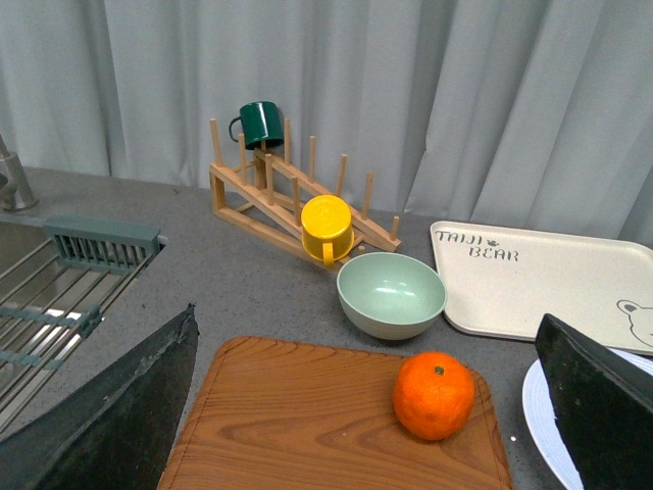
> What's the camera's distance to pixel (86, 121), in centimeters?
78.0 cm
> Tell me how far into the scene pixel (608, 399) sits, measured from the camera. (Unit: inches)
3.0 in
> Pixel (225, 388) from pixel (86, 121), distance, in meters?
0.644 m
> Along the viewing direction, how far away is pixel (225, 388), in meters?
0.416 m
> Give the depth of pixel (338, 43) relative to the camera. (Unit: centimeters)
63.3 cm
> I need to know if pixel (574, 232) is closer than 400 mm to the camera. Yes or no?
No
